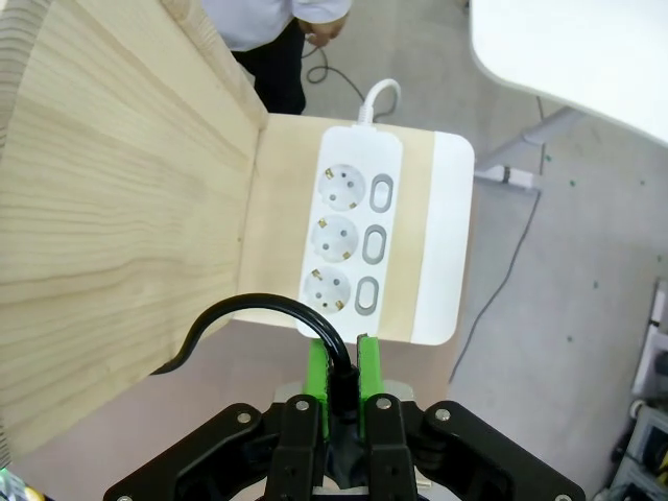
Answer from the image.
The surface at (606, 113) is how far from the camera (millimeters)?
387 mm
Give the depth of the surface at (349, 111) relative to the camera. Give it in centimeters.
124.7 cm
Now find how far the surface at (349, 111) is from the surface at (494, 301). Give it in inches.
33.1 in
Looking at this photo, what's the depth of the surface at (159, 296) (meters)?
0.195 m
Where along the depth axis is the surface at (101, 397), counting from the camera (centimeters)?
14.0 cm
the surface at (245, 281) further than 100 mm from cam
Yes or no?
yes
